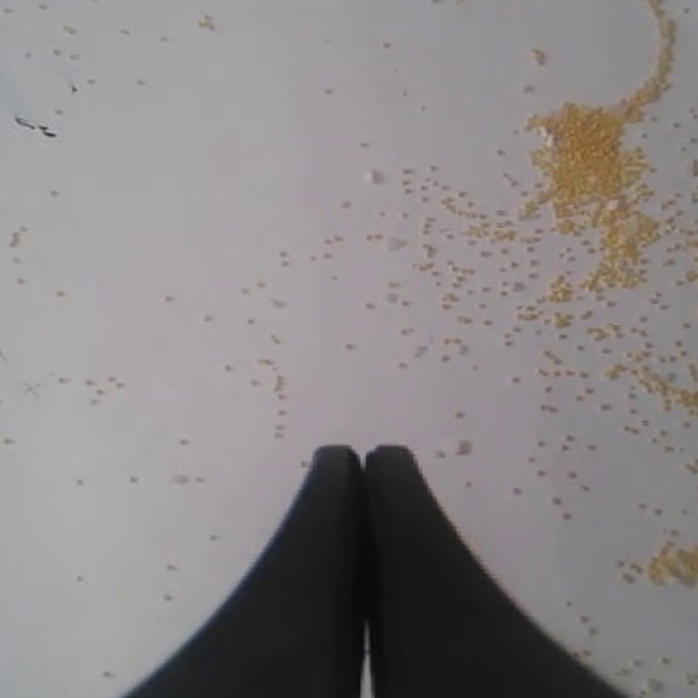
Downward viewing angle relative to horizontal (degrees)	85
